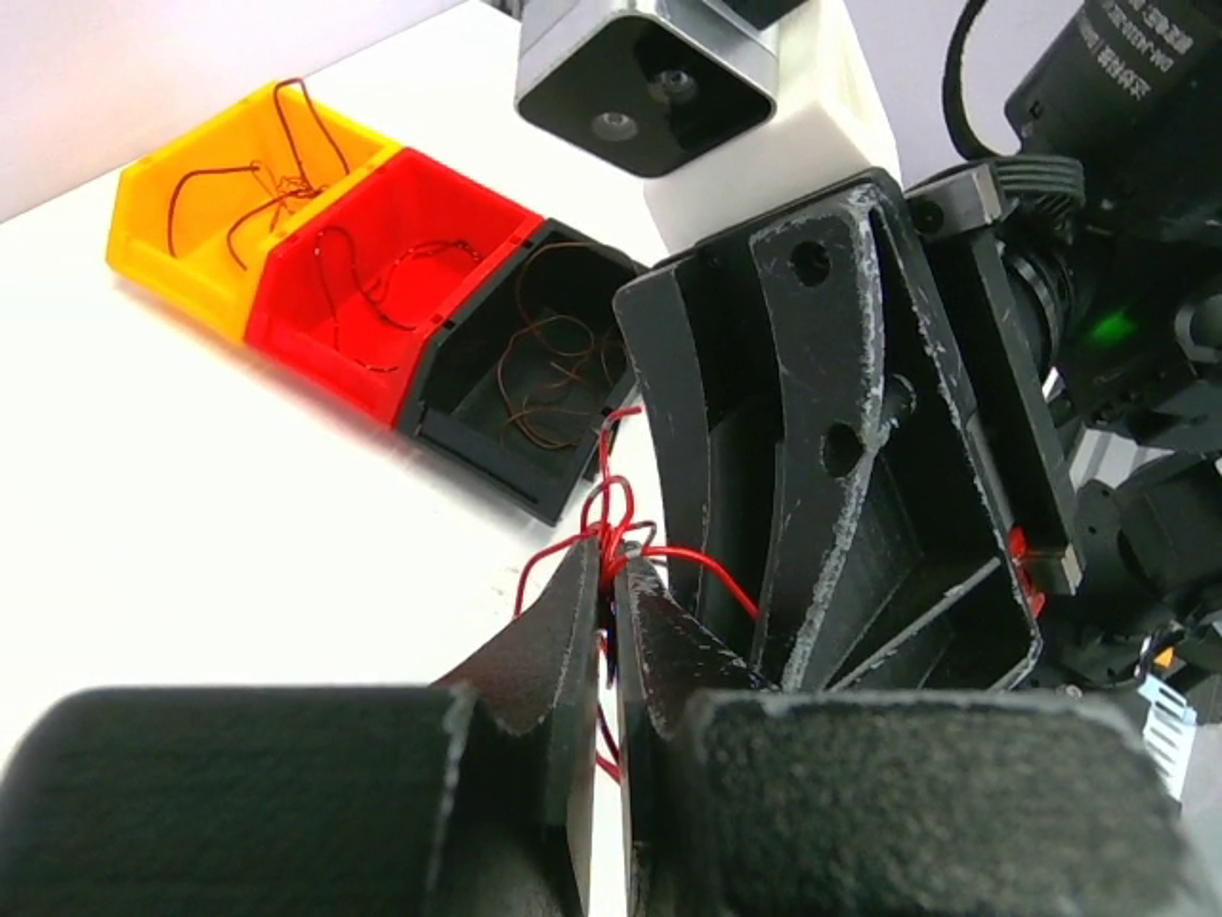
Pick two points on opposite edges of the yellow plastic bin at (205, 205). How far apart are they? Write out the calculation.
Actual span ≈ 18.0 cm
Edge pixels: (153, 292), (311, 100)
Span in pixels = √((311 - 153)² + (292 - 100)²) = 249 px
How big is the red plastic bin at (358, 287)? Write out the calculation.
Actual span ≈ 17.8 cm
Edge pixels: (304, 375), (454, 172)
Span in pixels = √((454 - 304)² + (375 - 172)²) = 252 px
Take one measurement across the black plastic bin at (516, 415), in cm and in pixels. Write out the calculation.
Actual span ≈ 17.8 cm
Edge pixels: (469, 469), (608, 246)
Span in pixels = √((608 - 469)² + (469 - 246)²) = 263 px
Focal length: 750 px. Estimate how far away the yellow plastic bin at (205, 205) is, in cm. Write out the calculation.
Distance = focal length × actual span / span in pixels = 750 × 18.0 / 249 = 54.2 cm
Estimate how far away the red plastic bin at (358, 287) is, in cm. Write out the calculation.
Distance = focal length × actual span / span in pixels = 750 × 17.8 / 252 = 53.0 cm
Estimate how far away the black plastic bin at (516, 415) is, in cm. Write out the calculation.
Distance = focal length × actual span / span in pixels = 750 × 17.8 / 263 = 50.8 cm
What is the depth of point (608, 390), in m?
0.538
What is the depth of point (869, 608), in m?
0.146
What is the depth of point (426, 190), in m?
0.540
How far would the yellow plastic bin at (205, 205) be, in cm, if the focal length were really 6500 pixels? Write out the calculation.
Distance = focal length × actual span / span in pixels = 6500 × 18.0 / 249 = 469.9 cm
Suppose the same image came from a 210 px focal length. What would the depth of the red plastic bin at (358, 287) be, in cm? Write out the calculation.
Distance = focal length × actual span / span in pixels = 210 × 17.8 / 252 = 14.8 cm
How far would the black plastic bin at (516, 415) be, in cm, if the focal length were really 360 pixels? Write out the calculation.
Distance = focal length × actual span / span in pixels = 360 × 17.8 / 263 = 24.4 cm
